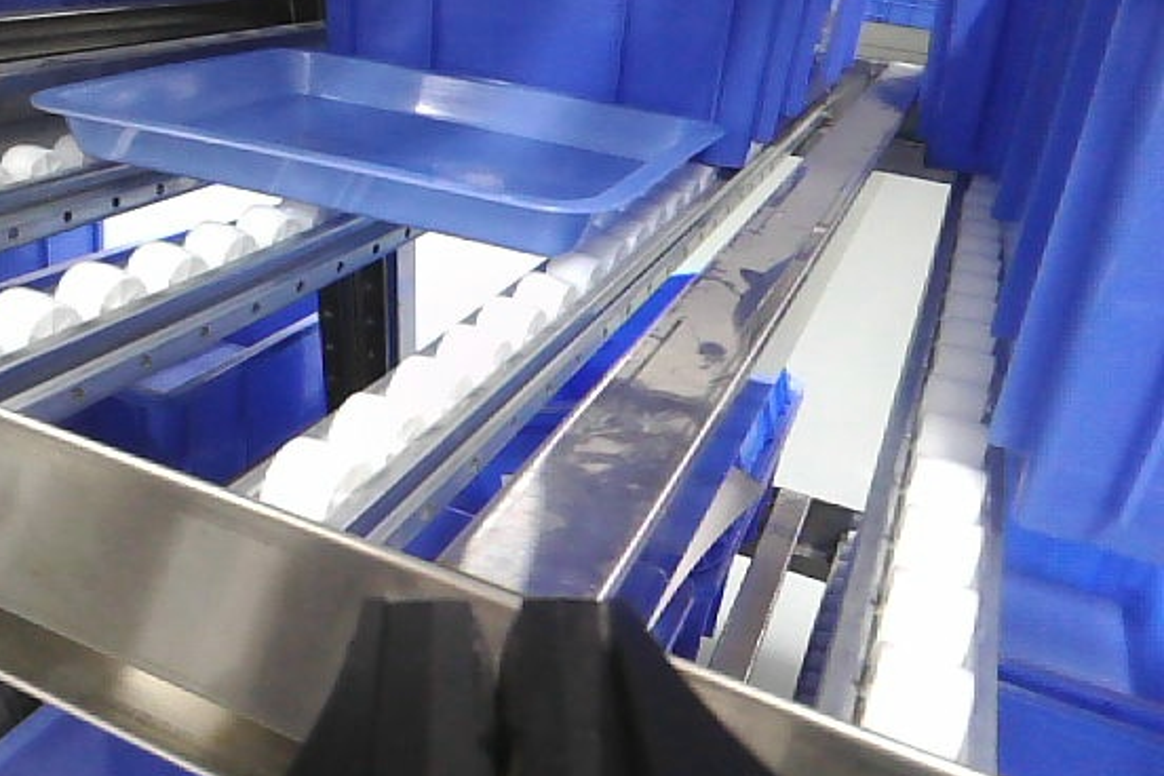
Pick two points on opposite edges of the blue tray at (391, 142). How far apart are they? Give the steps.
Real span ≈ 31.6 cm
Endpoints: (79, 82), (646, 192)
Span in the image = √((646 - 79)² + (192 - 82)²) = 578 px
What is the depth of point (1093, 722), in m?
0.783
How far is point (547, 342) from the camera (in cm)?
44.1
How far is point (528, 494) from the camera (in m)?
0.273
